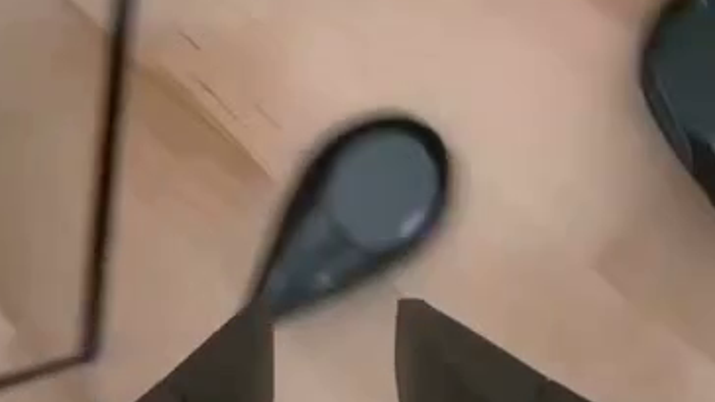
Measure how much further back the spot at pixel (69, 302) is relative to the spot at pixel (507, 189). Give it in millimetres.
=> 55
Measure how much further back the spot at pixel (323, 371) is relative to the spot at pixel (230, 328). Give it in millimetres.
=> 144
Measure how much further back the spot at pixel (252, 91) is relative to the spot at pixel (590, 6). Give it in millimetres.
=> 35
